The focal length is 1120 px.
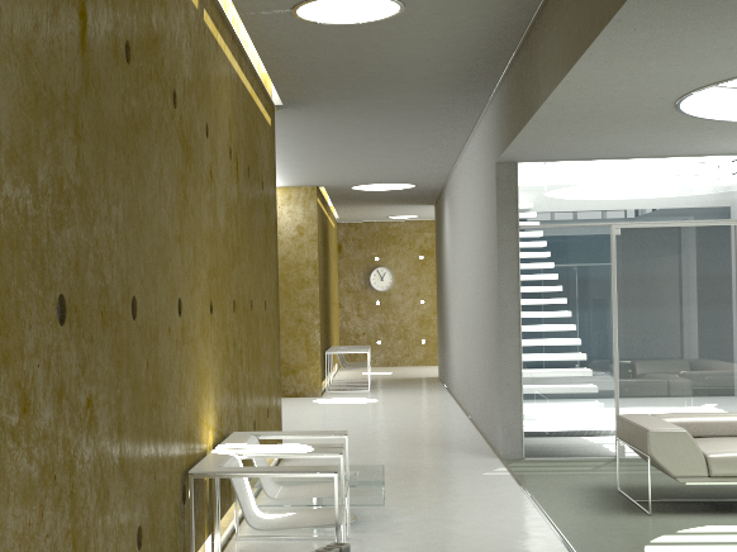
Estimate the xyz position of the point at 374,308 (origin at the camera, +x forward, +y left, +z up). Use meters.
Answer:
(25.43, -0.12, -0.73)

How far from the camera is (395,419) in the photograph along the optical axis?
547 inches

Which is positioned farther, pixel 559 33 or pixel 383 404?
pixel 383 404

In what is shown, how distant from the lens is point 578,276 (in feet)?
33.9

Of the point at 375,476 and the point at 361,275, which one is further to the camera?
the point at 361,275

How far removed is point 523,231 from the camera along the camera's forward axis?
10.3 meters

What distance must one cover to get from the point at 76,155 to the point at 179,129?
1923 mm

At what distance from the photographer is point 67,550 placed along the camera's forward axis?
10.9 feet

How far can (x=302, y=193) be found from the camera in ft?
57.6

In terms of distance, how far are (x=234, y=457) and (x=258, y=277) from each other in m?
3.22

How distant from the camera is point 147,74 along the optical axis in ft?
15.5

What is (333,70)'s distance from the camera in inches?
353

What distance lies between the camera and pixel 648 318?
10.3 meters

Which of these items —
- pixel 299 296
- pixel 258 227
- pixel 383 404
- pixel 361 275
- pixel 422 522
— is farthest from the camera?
pixel 361 275

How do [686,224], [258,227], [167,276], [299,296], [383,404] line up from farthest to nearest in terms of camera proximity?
1. [299,296]
2. [383,404]
3. [686,224]
4. [258,227]
5. [167,276]

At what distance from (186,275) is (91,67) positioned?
74.8 inches

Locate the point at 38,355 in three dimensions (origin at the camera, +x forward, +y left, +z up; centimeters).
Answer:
(309, 93, -22)

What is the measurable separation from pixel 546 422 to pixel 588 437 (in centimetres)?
40

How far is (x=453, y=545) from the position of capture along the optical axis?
21.9ft

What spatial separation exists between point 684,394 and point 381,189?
29.6 feet

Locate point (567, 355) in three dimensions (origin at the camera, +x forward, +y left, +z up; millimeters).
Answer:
(10312, -1795, -719)

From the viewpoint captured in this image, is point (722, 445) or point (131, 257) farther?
point (722, 445)

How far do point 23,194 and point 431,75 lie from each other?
6629mm
